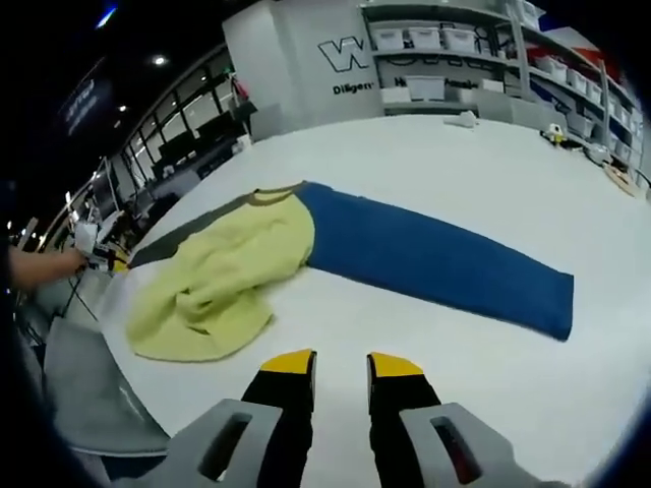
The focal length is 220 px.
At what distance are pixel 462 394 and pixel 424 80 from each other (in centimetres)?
237.4

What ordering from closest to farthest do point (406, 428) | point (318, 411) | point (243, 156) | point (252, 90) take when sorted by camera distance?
1. point (406, 428)
2. point (318, 411)
3. point (243, 156)
4. point (252, 90)

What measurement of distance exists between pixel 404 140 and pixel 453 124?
318mm

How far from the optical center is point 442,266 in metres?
0.200

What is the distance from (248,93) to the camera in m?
1.949

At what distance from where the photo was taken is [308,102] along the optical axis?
2160mm

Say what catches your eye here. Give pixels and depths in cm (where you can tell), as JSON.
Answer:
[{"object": "black strip", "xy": [183, 236]}, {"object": "table", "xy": [427, 153], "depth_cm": 43.1}, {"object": "blue strip", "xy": [438, 265], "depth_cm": 20.2}]

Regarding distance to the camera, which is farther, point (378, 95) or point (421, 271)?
point (378, 95)

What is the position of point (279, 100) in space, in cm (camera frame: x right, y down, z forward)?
(-69.1, -184.0, 201.2)

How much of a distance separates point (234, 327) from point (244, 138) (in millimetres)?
1071

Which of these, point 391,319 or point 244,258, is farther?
point 244,258

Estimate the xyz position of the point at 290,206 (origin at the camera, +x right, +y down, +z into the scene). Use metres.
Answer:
(-0.079, -0.081, 0.353)

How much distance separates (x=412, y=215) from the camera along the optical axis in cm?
26.9

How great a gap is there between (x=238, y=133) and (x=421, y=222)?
2.896m

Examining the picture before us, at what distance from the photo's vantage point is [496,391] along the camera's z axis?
0.105 meters

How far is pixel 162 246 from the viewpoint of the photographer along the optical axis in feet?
1.366

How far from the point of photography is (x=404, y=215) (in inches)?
10.76

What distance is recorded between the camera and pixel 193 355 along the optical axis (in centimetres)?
18.4
